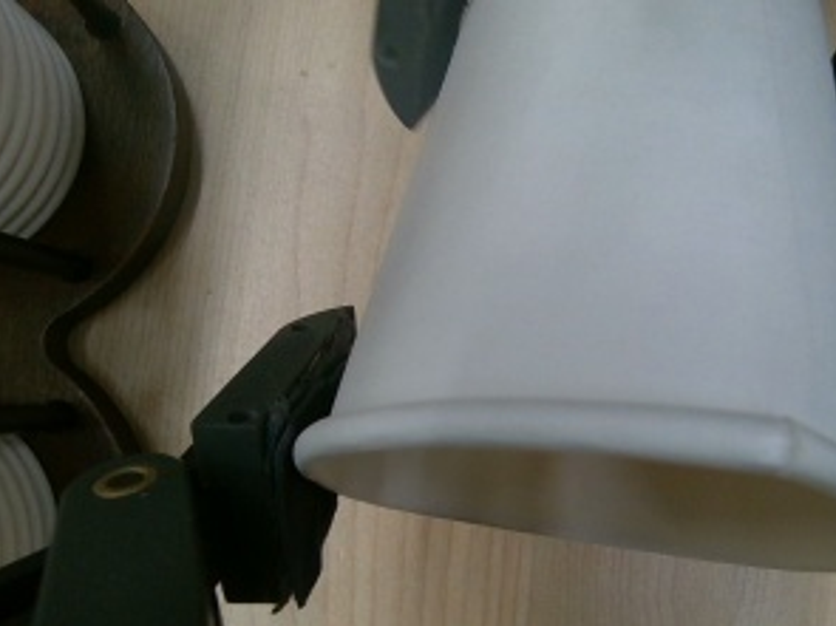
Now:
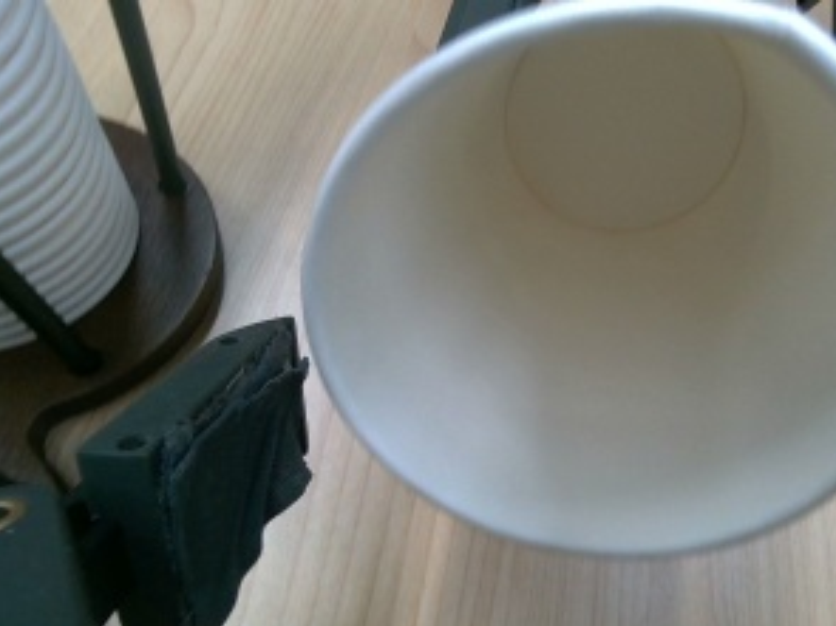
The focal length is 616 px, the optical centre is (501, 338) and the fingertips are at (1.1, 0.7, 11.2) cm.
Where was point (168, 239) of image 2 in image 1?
[120, 98]
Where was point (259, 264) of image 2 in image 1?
[233, 111]
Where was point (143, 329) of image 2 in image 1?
[125, 218]
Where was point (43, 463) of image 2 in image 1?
[71, 376]
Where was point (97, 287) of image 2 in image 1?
[53, 189]
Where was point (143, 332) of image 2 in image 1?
[126, 221]
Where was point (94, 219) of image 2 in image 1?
[18, 111]
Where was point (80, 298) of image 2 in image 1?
[36, 208]
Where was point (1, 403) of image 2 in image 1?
[9, 321]
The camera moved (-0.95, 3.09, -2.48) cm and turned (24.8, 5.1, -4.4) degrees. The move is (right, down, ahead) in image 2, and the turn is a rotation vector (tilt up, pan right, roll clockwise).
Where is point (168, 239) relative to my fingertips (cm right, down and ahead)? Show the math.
Same point in image 1: (120, 98)
Lens distortion: small
With the camera's turn undone = (120, 98) rotated by (-24.8, -5.1, 4.4) degrees = (83, 341)
Parallax in y = 341 - 239 = 102 px
Pixels from centre = 341 - 338 = 3 px
Depth = (focal length · move down - pixels from centre · move ahead) / parallax = (616 · 3.09 - 3 · (-2.48)) / 102 = (1903.44 - (-7.44)) / 102 = 1910.88 / 102 = 18.7 cm
Right of the camera = (x - centre x) · depth / focal length = (168 - 501) · 18.7 / 616 = -10.1 cm
Down from the camera = (y - centre y) · depth / focal length = (239 - 338) · 18.7 / 616 = -3.0 cm
Offset = (right, down, depth) - fingertips = (-10.1, -3.0, 18.7) - (1.1, 0.7, 11.2) = (-11.2, -3.7, 7.5) cm
Would closing now pinch that exact spot? no
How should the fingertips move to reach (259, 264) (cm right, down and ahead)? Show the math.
Same point in image 1: (233, 111)
Lens distortion: small
With the camera's turn undone = (233, 111) rotated by (-24.8, -5.1, 4.4) degrees = (193, 363)
Parallax in y = 363 - 264 = 99 px
Pixels from centre = 363 - 338 = 25 px
Depth = (focal length · move down - pixels from centre · move ahead) / parallax = (616 · 3.09 - 25 · (-2.48)) / 99 = (1903.44 - (-62)) / 99 = 1965.44 / 99 = 19.9 cm
Right of the camera = (x - centre x) · depth / focal length = (259 - 501) · 19.9 / 616 = -7.8 cm
Down from the camera = (y - centre y) · depth / focal length = (264 - 338) · 19.9 / 616 = -2.4 cm
Offset = (right, down, depth) - fingertips = (-7.8, -2.4, 19.9) - (1.1, 0.7, 11.2) = (-8.9, -3.1, 8.7) cm
Would closing now pinch that exact spot? no
